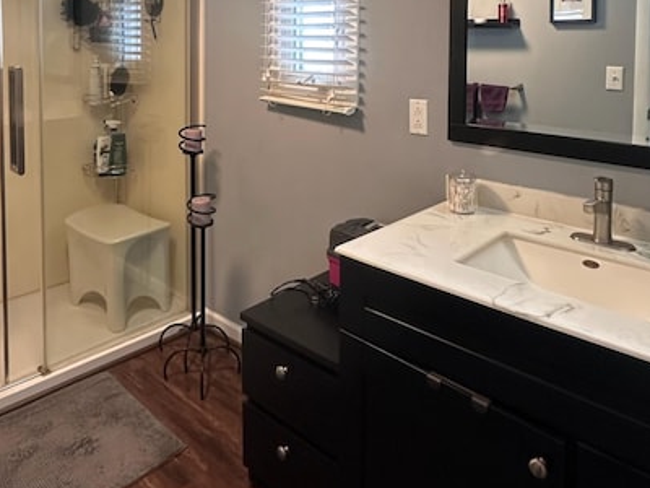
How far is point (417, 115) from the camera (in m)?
2.129
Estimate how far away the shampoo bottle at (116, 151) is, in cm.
315.6
